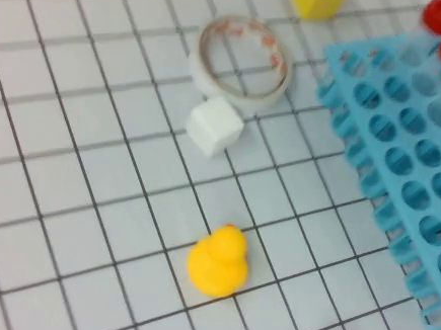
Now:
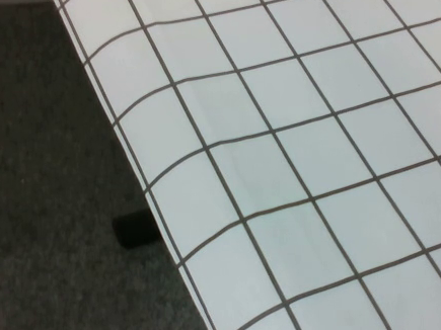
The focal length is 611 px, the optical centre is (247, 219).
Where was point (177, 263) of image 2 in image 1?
out of view
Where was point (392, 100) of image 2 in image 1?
[113, 268]
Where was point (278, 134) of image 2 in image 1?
[3, 297]
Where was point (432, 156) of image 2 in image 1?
[131, 323]
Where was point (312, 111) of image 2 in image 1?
[40, 276]
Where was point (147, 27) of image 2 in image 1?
out of view
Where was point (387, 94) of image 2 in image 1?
[110, 261]
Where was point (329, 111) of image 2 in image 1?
[56, 276]
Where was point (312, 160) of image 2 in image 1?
[28, 324]
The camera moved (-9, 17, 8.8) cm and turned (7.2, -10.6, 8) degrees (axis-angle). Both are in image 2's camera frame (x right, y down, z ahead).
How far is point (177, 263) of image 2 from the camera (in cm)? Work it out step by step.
Match in image 1: out of view, so can't triangulate
Estimated depth: about 29.2 cm
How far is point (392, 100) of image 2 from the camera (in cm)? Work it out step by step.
Match in image 1: (113, 268)
Lens distortion: small
With the camera's turn undone = (113, 268) rotated by (-7.2, 10.6, -8) degrees = (240, 355)
Shift in y = 355 - 100 = 255 px
Pixels from centre = 355 - 219 = 136 px
Depth = (focal length * move down - pixels from centre * move ahead) / shift = (611 * 17 - 136 * 8.8) / 255 = (10387 - 1196.8) / 255 = 9190.2 / 255 = 36.0 cm
